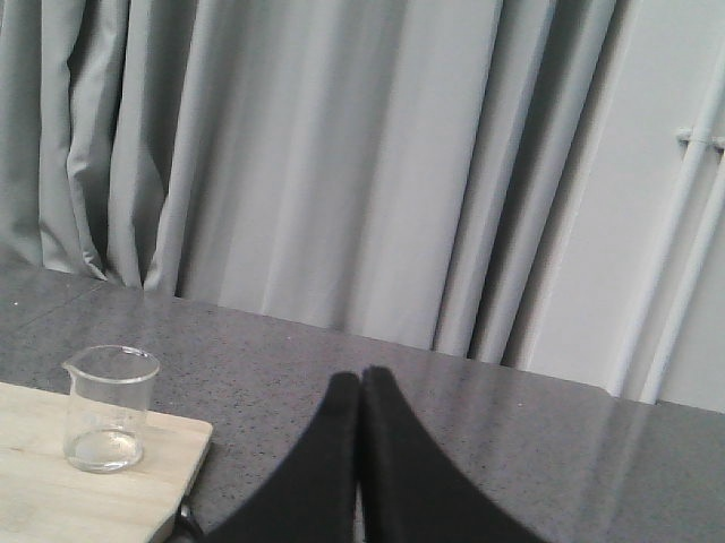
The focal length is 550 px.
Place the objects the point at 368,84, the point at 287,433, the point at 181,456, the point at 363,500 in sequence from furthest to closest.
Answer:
the point at 368,84, the point at 287,433, the point at 181,456, the point at 363,500

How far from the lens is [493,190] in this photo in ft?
2.303

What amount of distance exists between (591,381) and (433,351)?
0.725 ft

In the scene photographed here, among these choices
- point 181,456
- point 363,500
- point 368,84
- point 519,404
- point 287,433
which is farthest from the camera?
point 368,84

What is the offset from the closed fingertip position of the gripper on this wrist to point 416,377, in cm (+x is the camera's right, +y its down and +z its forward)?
(5.7, 10.5, 52.9)

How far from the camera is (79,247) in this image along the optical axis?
0.708 m

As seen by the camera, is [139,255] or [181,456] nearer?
[181,456]

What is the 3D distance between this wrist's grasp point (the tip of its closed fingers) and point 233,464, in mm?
319

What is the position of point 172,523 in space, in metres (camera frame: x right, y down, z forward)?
(-0.109, 0.149, 0.316)

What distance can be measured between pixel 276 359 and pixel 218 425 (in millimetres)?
162

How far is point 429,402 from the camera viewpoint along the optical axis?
0.586 meters

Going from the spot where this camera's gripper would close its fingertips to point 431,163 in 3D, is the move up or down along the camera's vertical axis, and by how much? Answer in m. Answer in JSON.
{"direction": "up", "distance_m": 0.153}

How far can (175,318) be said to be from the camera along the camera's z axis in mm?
651

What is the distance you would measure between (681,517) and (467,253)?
0.366 meters

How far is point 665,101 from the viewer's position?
688mm

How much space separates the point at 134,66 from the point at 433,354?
51.2 cm

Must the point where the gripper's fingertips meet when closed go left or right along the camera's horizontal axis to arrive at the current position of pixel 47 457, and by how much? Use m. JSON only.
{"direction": "left", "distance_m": 0.190}

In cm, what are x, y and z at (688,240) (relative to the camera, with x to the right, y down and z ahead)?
(40.8, -2.5, 71.0)

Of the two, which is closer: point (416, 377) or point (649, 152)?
point (416, 377)

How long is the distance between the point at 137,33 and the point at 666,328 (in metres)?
0.749

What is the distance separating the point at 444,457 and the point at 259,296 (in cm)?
68.5

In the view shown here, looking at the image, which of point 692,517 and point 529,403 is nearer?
point 692,517

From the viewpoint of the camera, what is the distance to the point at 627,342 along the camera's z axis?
2.425ft

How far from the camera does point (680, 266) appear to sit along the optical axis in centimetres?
71.7

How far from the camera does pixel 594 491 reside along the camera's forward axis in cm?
48.2

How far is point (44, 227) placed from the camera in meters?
0.717

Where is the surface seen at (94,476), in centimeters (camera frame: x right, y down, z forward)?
(-15.8, 12.6, 32.5)
